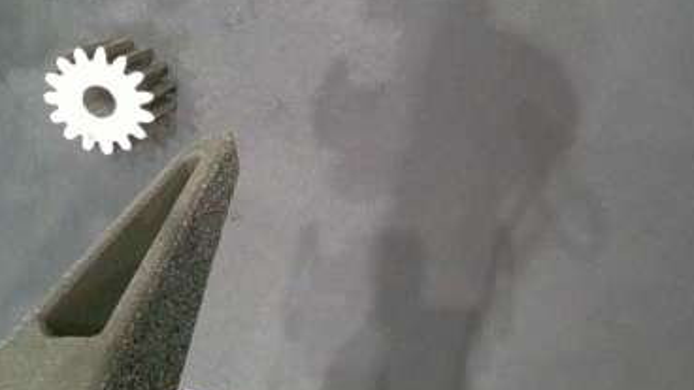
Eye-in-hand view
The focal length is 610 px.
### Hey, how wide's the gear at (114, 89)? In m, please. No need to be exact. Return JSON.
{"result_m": 0.06}

